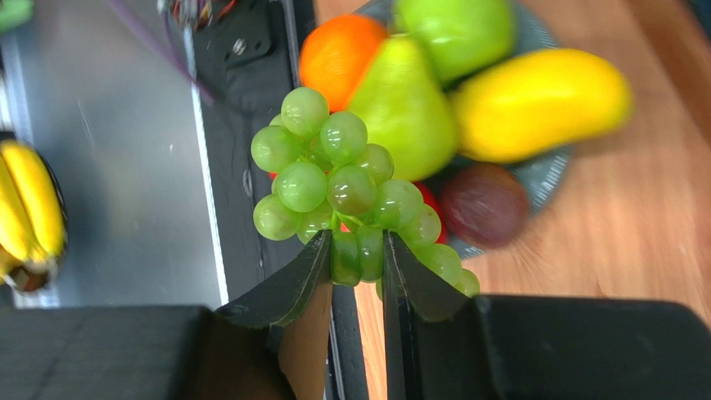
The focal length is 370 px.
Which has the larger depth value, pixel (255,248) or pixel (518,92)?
Looks like pixel (255,248).

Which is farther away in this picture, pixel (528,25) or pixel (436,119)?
Pixel (528,25), by depth.

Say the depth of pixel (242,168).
Estimated at 15.3 in.

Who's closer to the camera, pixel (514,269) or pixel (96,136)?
Pixel (514,269) is closer.

